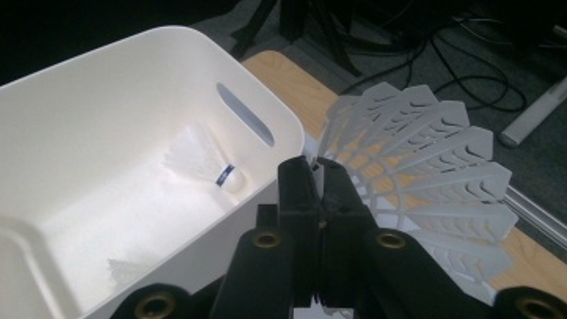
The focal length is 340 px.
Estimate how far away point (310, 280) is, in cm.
8.0
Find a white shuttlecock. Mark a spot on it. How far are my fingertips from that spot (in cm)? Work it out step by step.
Where the fingertips would meet: pixel (301, 187), depth: about 11.2 cm
White shuttlecock: pixel (195, 157), depth: about 34.9 cm
Ahead = object depth - fingertip depth = 34.9 - 11.2 = 23.7 cm
Right of the fingertips: about -8.9 cm
Down from the fingertips: about -1.6 cm
Straight-line distance = sqrt(ahead^2 + right^2 + down^2) = sqrt(23.7^2 + (-8.9)^2 + (-1.6)^2) = 25.4 cm
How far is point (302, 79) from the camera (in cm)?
51.1
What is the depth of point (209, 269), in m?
0.247
